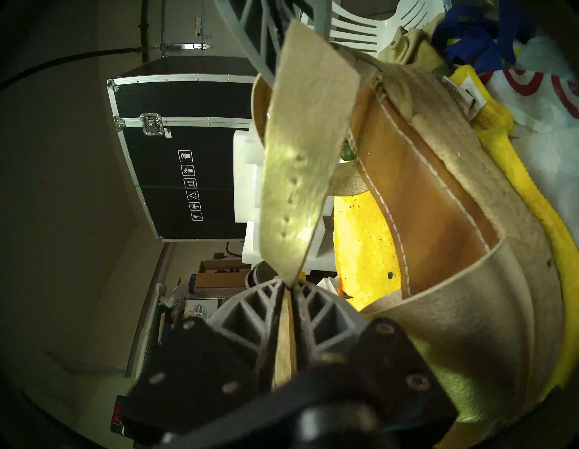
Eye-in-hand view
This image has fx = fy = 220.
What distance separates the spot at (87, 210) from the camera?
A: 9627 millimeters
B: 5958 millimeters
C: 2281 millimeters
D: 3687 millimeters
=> C
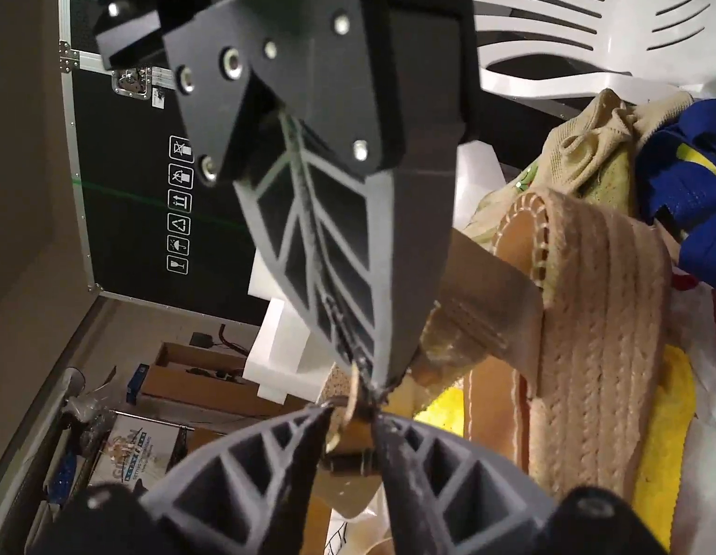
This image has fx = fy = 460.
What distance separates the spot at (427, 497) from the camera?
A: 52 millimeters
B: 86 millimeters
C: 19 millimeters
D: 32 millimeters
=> B
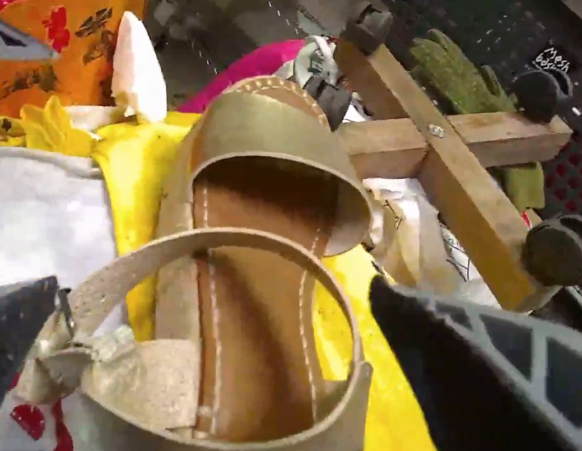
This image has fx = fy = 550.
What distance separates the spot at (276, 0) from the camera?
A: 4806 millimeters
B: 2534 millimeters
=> B
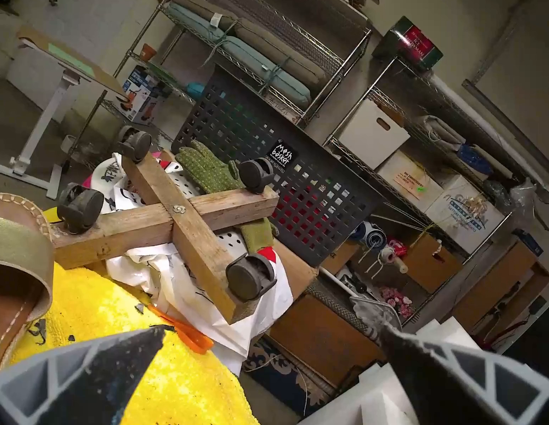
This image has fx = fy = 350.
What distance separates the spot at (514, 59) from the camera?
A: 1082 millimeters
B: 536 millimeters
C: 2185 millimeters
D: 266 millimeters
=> C
